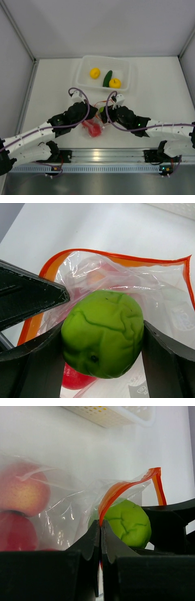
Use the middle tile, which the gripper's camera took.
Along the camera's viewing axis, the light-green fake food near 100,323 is 102 millimeters out.
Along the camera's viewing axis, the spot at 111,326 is 101 millimeters out.
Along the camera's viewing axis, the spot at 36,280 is 124 millimeters out.
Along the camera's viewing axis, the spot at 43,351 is 85 millimeters out.
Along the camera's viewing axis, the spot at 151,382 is 105 millimeters out.
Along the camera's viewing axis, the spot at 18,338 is 372 millimeters out.
